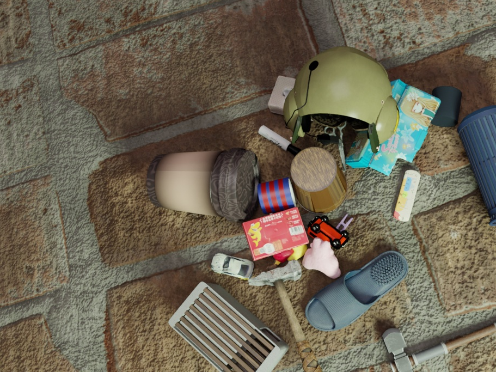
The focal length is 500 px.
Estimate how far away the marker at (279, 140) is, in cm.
125.6
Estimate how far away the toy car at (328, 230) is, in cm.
116.9
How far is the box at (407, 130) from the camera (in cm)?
118.4
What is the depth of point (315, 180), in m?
1.08
